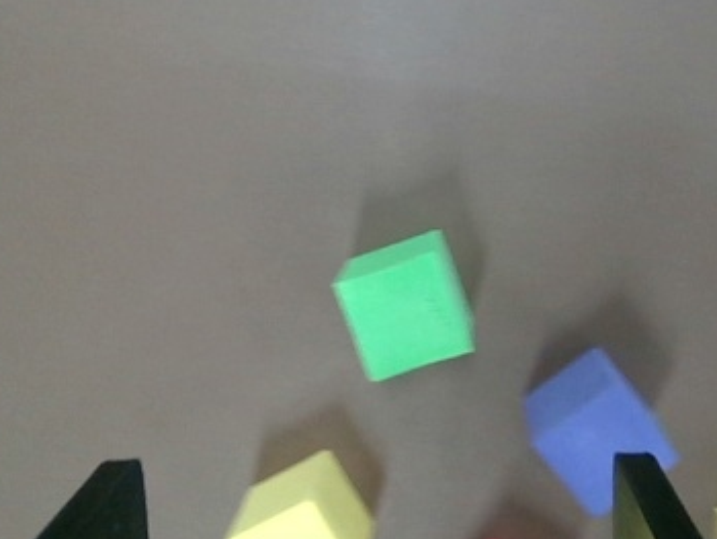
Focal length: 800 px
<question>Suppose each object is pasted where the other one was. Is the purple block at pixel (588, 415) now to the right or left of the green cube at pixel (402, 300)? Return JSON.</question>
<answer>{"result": "left"}</answer>
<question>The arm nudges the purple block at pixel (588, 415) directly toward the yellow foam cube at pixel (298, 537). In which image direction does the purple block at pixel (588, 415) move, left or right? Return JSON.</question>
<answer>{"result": "left"}</answer>
